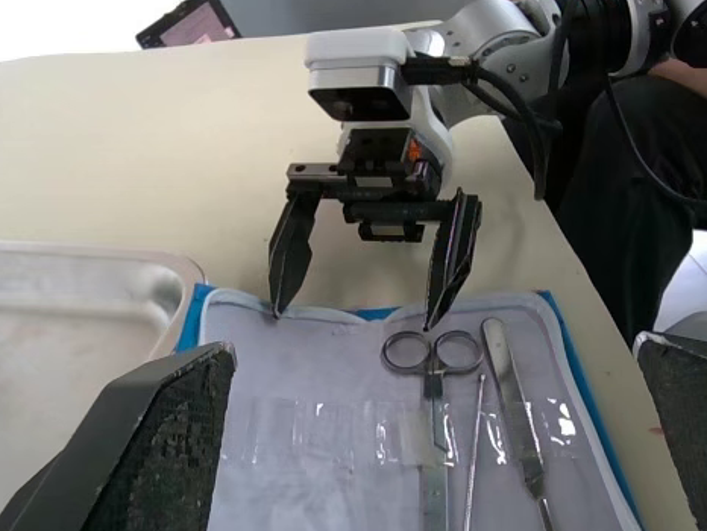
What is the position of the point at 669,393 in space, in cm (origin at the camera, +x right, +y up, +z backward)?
(4.8, -2.0, -8.8)

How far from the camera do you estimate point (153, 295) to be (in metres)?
0.325

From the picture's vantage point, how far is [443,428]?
0.781ft

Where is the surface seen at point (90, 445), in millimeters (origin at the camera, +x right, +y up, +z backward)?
(-28, -19, -63)

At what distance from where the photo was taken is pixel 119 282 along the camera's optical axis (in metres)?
0.333

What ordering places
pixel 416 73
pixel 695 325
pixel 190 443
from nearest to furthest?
pixel 190 443, pixel 416 73, pixel 695 325

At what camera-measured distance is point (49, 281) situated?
344 millimetres

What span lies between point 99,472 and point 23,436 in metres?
0.242

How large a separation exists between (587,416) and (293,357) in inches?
5.08

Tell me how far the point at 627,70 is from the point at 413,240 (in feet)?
0.540

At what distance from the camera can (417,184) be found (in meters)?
0.299

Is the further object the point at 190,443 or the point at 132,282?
the point at 132,282

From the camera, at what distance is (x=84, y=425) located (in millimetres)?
67

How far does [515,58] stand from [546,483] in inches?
9.02

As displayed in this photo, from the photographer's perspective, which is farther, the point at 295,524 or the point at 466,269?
the point at 466,269

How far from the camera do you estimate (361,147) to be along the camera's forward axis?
30.2 centimetres

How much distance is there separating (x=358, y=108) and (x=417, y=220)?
0.065m

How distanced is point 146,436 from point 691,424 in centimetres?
7.3

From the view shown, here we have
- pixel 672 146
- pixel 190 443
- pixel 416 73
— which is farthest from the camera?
pixel 672 146

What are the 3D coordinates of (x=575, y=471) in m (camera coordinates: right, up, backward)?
(0.083, -0.077, -0.217)

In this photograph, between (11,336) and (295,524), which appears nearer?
(295,524)

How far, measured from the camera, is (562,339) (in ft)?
0.882

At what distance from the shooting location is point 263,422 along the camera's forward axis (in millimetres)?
240
